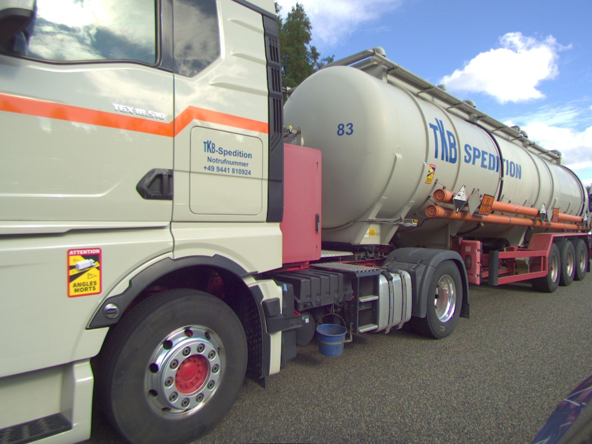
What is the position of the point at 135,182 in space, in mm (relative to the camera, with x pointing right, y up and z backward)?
(-962, 230, -2164)

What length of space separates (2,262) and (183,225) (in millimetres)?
977

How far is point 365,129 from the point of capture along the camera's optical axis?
4289 mm

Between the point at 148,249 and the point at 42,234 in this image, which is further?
the point at 148,249

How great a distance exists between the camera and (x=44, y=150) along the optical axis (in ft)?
6.07

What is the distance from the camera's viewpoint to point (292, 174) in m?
3.42

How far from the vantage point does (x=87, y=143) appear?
198 cm

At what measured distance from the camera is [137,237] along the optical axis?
7.06 feet

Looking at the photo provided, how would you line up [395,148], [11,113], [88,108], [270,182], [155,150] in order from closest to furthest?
[11,113] → [88,108] → [155,150] → [270,182] → [395,148]

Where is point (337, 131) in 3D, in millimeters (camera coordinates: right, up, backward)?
(494, 1040, -4427)

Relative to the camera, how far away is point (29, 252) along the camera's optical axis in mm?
1787

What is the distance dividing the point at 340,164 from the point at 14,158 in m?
3.31

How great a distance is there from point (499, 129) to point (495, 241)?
2863mm

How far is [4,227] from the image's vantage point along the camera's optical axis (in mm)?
1728

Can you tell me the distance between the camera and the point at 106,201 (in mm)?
2057

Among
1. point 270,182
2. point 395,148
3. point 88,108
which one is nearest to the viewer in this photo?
point 88,108

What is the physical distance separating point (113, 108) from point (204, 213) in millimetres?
833

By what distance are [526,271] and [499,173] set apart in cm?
258

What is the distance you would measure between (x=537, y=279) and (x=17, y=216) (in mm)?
9078

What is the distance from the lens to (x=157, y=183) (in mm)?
2256

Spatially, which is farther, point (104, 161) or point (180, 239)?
point (180, 239)

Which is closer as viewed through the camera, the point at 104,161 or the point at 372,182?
the point at 104,161

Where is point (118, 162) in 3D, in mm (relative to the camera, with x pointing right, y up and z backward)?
(-1036, 332, -2095)
